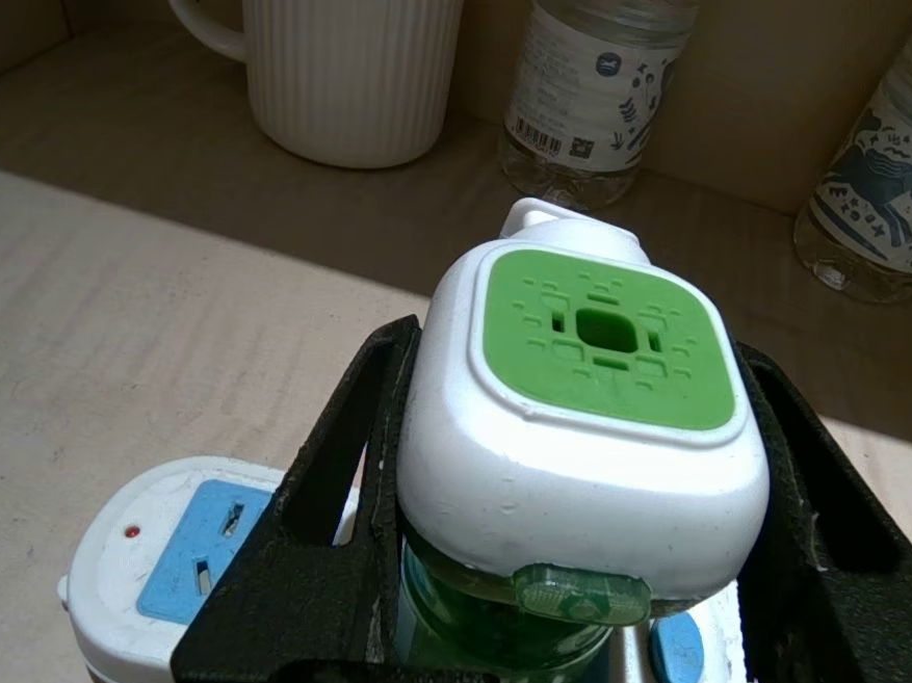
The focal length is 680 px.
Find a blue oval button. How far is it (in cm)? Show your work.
Pixel: (676, 655)
Edges: (651, 659), (704, 650)
Size in pixels = √((704 − 651)² + (659 − 650)²) = 54 px
Actual size ≈ 1.4 cm
Depth = focal length × actual size ÷ size in pixels = 680 × 1.4 ÷ 54 = 17.6 cm
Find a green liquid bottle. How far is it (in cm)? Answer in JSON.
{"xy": [469, 625], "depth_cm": 9.9}
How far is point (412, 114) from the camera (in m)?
0.297
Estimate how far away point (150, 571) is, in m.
0.142
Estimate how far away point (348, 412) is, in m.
0.094
